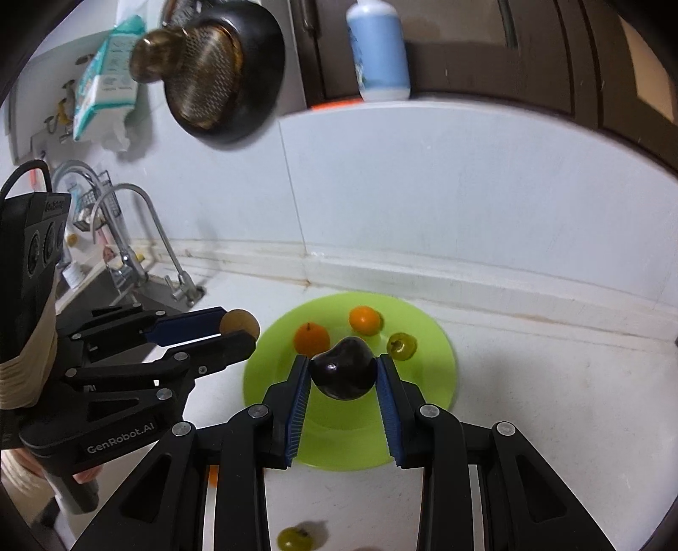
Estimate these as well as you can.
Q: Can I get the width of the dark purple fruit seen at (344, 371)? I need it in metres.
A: 0.027 m
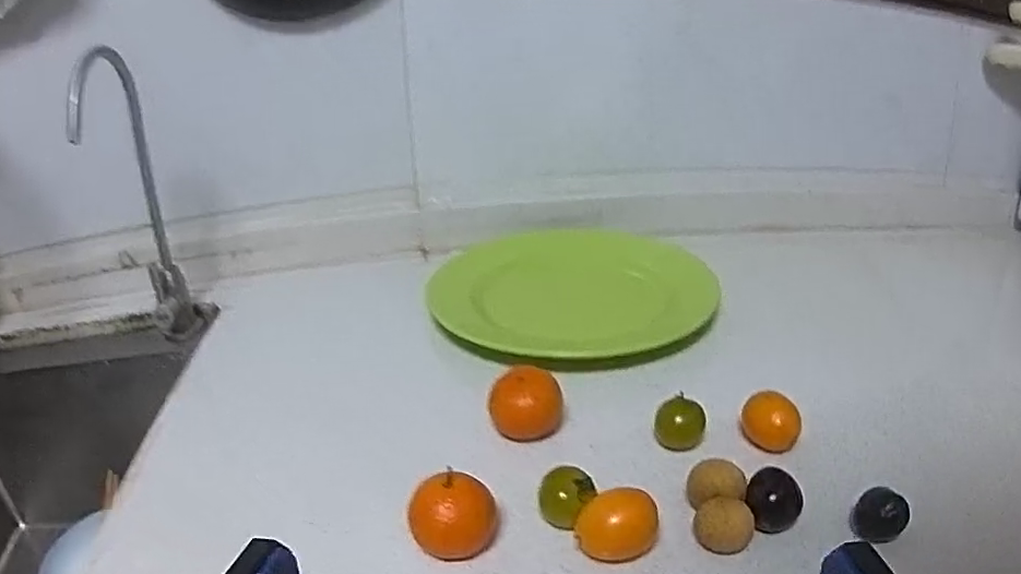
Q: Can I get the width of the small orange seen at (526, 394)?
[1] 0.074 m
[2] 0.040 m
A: [2]
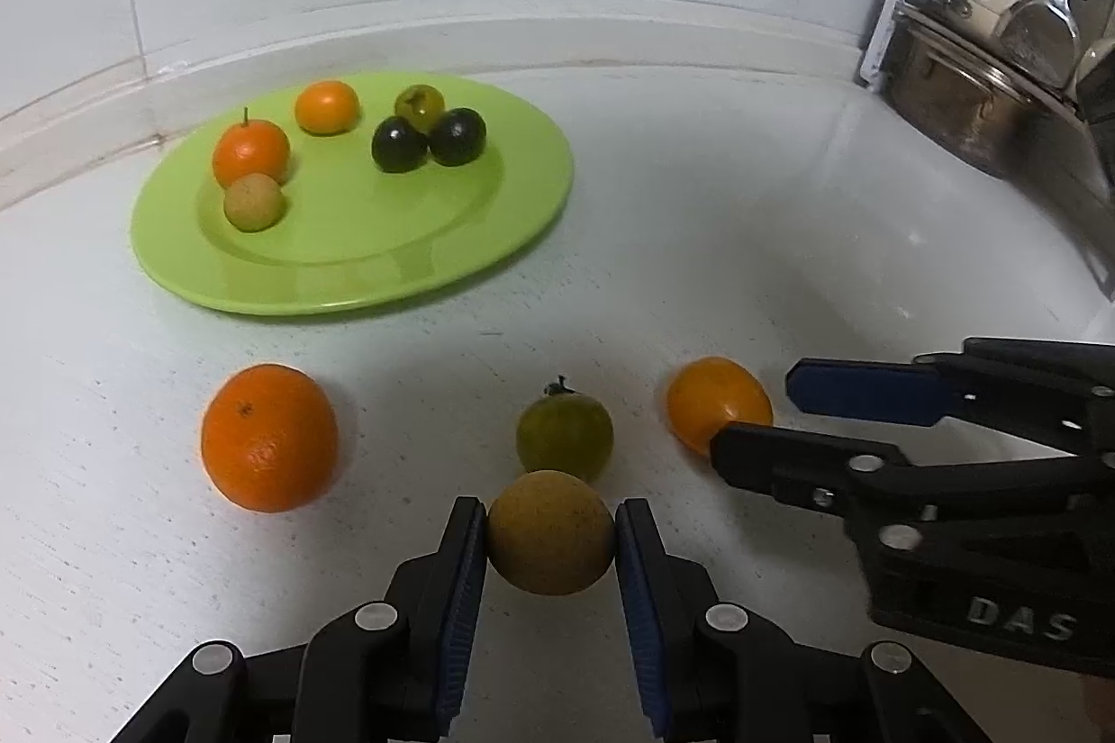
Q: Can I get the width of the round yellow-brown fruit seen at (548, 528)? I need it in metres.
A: 0.026 m
